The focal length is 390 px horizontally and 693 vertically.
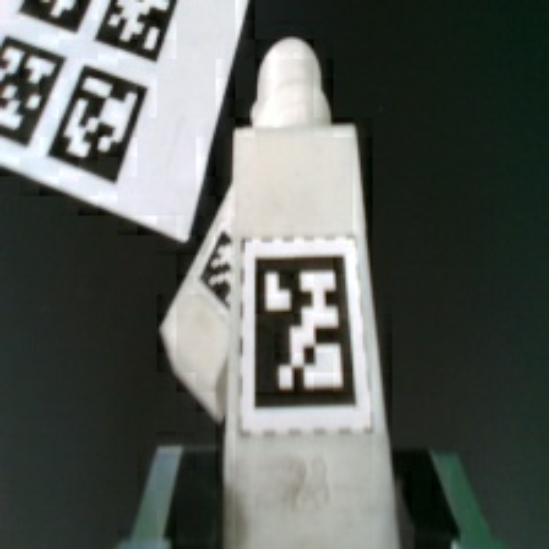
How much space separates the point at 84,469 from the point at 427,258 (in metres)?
0.193

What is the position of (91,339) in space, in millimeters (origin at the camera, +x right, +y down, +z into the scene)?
(-99, 21, 206)

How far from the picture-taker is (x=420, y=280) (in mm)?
221

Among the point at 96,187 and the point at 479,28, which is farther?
the point at 479,28

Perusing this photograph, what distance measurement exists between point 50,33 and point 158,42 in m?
0.076

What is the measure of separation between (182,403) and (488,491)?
15.3 centimetres

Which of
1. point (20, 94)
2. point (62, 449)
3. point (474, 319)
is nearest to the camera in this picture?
point (62, 449)

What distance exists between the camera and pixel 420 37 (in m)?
0.278

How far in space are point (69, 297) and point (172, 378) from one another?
0.213 ft

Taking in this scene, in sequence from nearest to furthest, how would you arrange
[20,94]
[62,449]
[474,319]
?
[62,449] → [474,319] → [20,94]

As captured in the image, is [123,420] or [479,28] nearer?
[123,420]

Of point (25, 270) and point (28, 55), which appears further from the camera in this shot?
point (28, 55)

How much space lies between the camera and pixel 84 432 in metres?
0.192

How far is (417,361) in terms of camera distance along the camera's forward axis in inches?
8.14

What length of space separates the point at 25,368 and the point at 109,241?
5.5cm

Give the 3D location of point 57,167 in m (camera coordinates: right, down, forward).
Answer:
(-0.135, -0.035, 0.238)

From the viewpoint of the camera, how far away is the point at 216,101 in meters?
0.256

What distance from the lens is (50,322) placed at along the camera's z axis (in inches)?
8.22

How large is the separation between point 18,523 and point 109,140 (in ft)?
0.428

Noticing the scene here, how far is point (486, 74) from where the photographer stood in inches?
10.60

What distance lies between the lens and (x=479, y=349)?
21.0 centimetres

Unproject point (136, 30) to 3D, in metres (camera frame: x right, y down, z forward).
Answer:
(-0.100, -0.095, 0.273)

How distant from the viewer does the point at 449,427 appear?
0.197 metres
